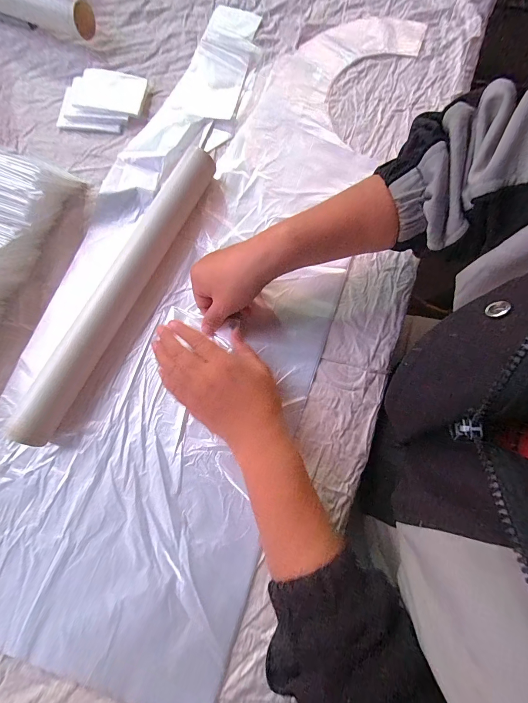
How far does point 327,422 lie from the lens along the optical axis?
0.330 metres

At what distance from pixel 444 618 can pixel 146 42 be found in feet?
2.298

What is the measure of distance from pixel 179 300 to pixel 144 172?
0.548 feet

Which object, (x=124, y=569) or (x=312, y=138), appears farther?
(x=312, y=138)

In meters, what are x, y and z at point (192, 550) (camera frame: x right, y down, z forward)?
(-0.068, 0.191, 0.299)

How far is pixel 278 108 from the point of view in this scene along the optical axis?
0.412 m

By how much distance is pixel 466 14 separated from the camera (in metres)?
0.448

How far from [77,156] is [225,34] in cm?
26.2

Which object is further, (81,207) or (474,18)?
(474,18)

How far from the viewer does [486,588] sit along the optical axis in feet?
0.504

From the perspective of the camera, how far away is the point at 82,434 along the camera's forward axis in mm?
324

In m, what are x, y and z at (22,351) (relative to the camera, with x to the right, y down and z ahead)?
(-0.265, 0.000, 0.342)

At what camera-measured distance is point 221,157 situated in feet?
1.309

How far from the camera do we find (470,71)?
43.1 centimetres

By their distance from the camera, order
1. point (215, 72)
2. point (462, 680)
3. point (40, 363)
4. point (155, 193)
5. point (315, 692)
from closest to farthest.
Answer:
1. point (462, 680)
2. point (315, 692)
3. point (40, 363)
4. point (155, 193)
5. point (215, 72)

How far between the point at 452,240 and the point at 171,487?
34.5cm

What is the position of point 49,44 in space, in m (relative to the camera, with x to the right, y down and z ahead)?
(-0.303, -0.433, 0.440)

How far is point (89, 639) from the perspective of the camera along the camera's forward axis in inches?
11.07

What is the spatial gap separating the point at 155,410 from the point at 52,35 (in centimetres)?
55.3

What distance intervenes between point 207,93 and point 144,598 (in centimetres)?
59.4

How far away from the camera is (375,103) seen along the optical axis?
0.422m

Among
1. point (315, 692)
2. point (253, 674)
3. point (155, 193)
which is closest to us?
point (315, 692)
